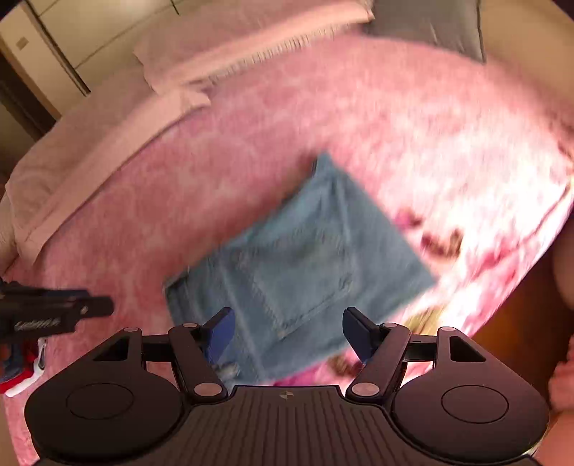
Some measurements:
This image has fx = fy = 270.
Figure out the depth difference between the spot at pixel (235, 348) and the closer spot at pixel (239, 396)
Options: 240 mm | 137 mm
240 mm
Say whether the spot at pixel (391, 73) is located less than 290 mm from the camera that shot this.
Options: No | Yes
No
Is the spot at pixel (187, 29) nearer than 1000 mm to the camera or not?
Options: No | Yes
Yes
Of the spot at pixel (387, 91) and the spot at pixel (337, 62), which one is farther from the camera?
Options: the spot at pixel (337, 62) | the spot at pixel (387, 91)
the spot at pixel (337, 62)
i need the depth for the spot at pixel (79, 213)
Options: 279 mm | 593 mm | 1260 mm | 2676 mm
593 mm
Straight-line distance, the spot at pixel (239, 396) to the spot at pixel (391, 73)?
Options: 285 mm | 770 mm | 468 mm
770 mm
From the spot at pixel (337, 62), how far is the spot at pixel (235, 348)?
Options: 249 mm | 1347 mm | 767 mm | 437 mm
767 mm
